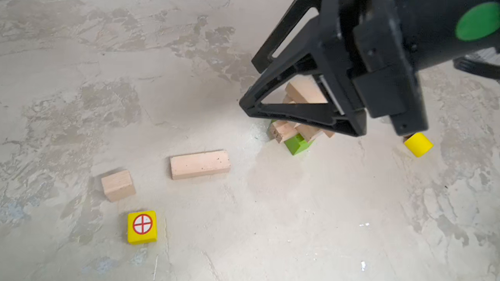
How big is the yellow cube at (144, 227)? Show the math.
True span: about 3.1 cm
Edge pixels: (127, 229), (156, 226)
Span in pixels = sqrt((156 - 127)^2 + (229 - 226)^2) = 29 px
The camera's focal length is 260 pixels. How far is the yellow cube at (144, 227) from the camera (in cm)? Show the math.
Distance from the camera = focal length * true span / span in pixels = 260 * 3.1 / 29 = 27.8 cm
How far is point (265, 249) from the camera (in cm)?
31.2
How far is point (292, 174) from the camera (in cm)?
36.4
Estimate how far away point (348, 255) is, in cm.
32.5
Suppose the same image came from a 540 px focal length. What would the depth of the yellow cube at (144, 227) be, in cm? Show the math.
Distance from the camera = focal length * true span / span in pixels = 540 * 3.1 / 29 = 57.7 cm
